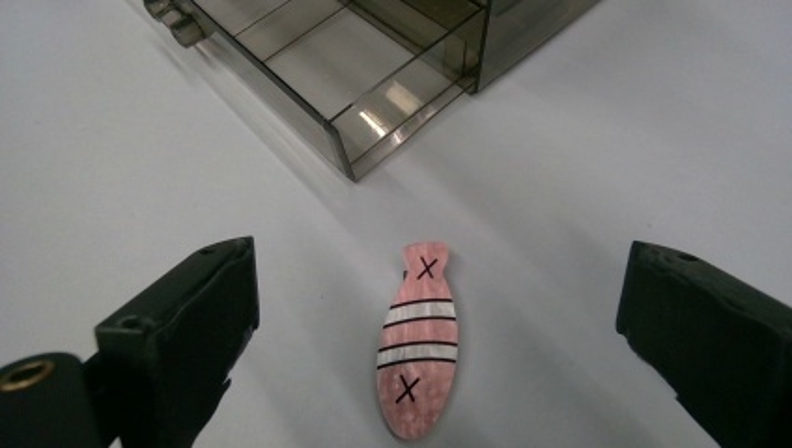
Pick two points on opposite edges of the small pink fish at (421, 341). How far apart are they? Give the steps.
Actual size ≈ 2.2 cm
Edges: (381, 341), (456, 341)
Size in the image = 456 - 381 = 75 px
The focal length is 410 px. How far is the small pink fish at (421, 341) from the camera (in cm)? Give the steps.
Distance = focal length * actual size / size in the image = 410 * 2.2 / 75 = 12.0 cm
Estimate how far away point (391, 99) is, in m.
0.141
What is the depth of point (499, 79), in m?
0.171
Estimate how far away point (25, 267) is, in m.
0.145
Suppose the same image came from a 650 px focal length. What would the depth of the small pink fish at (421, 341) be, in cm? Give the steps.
Distance = focal length * actual size / size in the image = 650 * 2.2 / 75 = 19.1 cm
